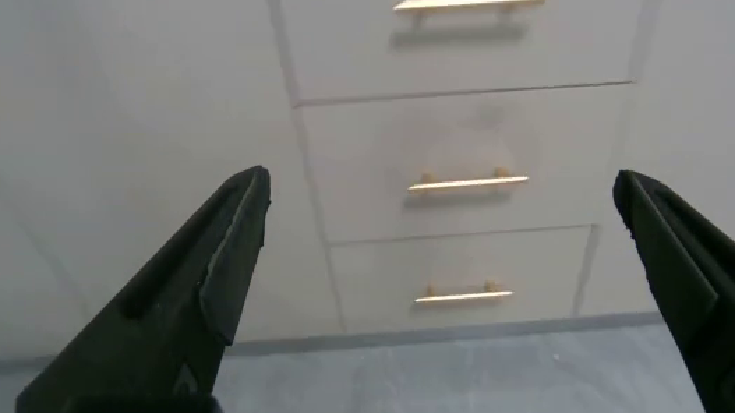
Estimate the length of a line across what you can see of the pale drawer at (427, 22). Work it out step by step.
True size ≈ 39.7 cm
Edges: (285, 22), (636, 22)
Apparent size = 636 − 285 = 351 px
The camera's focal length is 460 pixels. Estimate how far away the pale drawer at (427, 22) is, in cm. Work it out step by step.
Depth = focal length × true size ÷ apparent size = 460 × 39.7 ÷ 351 = 52.0 cm
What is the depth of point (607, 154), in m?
0.63
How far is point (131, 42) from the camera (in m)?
0.49
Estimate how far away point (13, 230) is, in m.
0.65
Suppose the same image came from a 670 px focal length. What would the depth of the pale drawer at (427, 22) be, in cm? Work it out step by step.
Depth = focal length × true size ÷ apparent size = 670 × 39.7 ÷ 351 = 75.8 cm
